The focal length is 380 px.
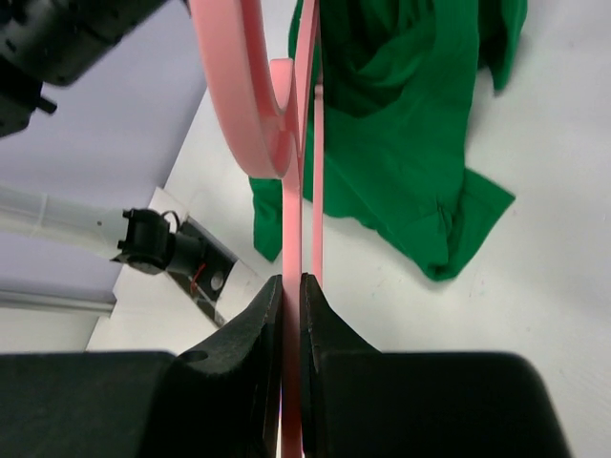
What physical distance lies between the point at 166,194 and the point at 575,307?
0.742m

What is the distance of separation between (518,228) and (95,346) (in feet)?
3.049

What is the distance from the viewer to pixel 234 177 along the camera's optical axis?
2.109 ft

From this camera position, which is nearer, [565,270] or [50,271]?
[565,270]

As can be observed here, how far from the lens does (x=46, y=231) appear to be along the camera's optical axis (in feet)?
1.527

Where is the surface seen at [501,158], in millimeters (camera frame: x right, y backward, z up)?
(177, -342, 67)

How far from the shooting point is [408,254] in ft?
1.225

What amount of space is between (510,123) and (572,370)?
0.214m

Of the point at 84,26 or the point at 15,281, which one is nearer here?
the point at 84,26

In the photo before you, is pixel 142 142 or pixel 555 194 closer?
pixel 555 194

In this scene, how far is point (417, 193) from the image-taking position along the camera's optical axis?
13.99 inches

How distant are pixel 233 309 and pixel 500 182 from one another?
1.281 ft

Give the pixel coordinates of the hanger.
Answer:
(234, 86)

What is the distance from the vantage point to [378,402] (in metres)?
0.031

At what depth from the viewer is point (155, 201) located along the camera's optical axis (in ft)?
2.746

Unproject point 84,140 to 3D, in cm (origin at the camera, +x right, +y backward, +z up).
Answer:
(-43.5, -72.8, 17.8)

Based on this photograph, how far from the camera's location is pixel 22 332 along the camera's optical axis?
2.643 ft

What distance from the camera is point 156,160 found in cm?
82.5
